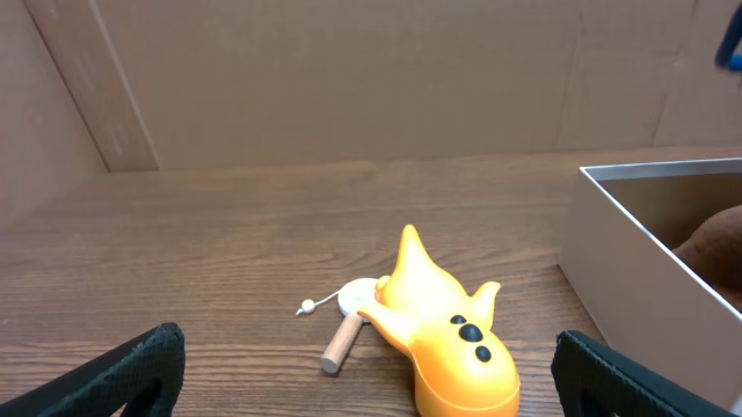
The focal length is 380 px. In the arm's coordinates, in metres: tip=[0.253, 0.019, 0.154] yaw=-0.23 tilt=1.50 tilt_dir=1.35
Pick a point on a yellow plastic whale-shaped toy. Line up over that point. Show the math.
Yellow plastic whale-shaped toy: pixel (434, 320)
Spot straight below the gripper: below the image
Gap right in the image ≈ 0.032 m
Gap up in the image ≈ 0.108 m
Image right, in the arm's axes = (cos(yaw), sin(yaw)) = (cos(-0.23), sin(-0.23)) = (0.974, -0.228)
Image up, in the arm's axes = (-sin(yaw), cos(yaw)) = (0.228, 0.974)
Move = gap right × image right + gap up × image up = 0.032 × (0.974, -0.228) + 0.108 × (0.228, 0.974) = (0.056, 0.098) m
Target = tip + move = (0.253, 0.019) + (0.056, 0.098) = (0.309, 0.117) m
Length of the move = √(0.056² + 0.098²) = 0.113 m
Lined up already (within 0.02 m)? 0.113 ≥ 0.02, so no
